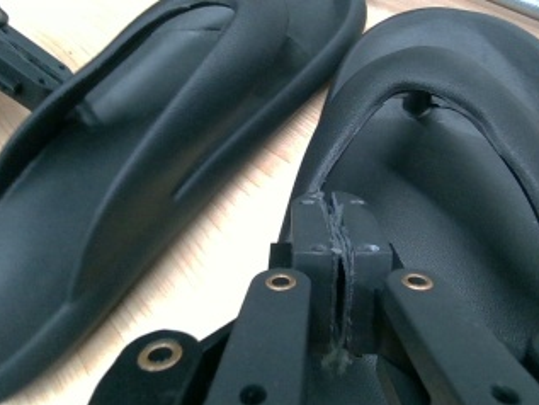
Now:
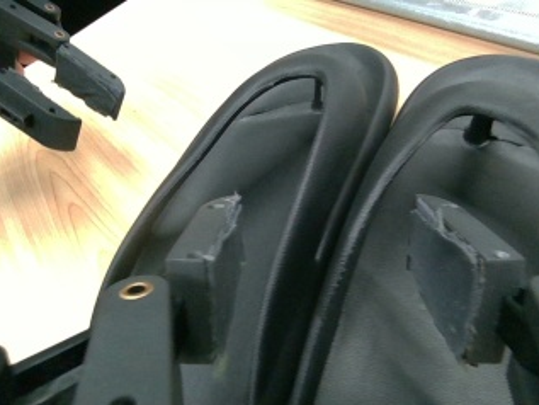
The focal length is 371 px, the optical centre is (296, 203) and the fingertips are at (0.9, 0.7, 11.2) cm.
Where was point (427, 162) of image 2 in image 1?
[369, 138]
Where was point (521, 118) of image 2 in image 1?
[463, 94]
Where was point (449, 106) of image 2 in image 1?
[384, 84]
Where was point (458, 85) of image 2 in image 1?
[393, 55]
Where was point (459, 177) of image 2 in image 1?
[405, 153]
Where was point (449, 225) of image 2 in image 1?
[344, 220]
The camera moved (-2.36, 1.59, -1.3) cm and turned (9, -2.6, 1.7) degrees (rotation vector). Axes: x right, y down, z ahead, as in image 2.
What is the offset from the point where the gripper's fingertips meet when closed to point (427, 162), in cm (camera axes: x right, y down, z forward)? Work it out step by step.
Match in image 1: (369, 138)
Lens distortion: small
Without the rotation = (369, 138) rotated by (-9, 2.6, -1.7) degrees = (384, 194)
Parallax in x = 384 - 427 = -43 px
Pixels from centre = 384 - 296 = 88 px
Depth = (focal length * move right - pixels from centre * move ahead) / parallax = (371 * (-2.36) - 88 * (-1.3)) / (-43) = (-875.56 - (-114.4)) / (-43) = -761.16 / (-43) = 17.7 cm
Right of the camera = (x - centre x) * depth / focal length = (427 - 296) * 17.7 / 371 = 6.2 cm
Down from the camera = (y - centre y) * depth / focal length = (162 - 203) * 17.7 / 371 = -2.0 cm
Offset = (right, down, depth) - fingertips = (6.2, -2.0, 17.7) - (0.9, 0.7, 11.2) = (5.3, -2.7, 6.5) cm
Between the fingers? no
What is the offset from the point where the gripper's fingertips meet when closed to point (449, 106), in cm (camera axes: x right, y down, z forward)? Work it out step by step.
Match in image 1: (384, 84)
Lens distortion: small
Without the rotation = (384, 84) rotated by (-9, 2.6, -1.7) degrees = (396, 142)
Parallax in x = 396 - 449 = -53 px
Pixels from centre = 396 - 296 = 100 px
Depth = (focal length * move right - pixels from centre * move ahead) / parallax = (371 * (-2.36) - 100 * (-1.3)) / (-53) = (-875.56 - (-130)) / (-53) = -745.56 / (-53) = 14.1 cm
Right of the camera = (x - centre x) * depth / focal length = (449 - 296) * 14.1 / 371 = 5.8 cm
Down from the camera = (y - centre y) * depth / focal length = (106 - 203) * 14.1 / 371 = -3.7 cm
Offset = (right, down, depth) - fingertips = (5.8, -3.7, 14.1) - (0.9, 0.7, 11.2) = (4.9, -4.4, 2.9) cm
Between the fingers? no
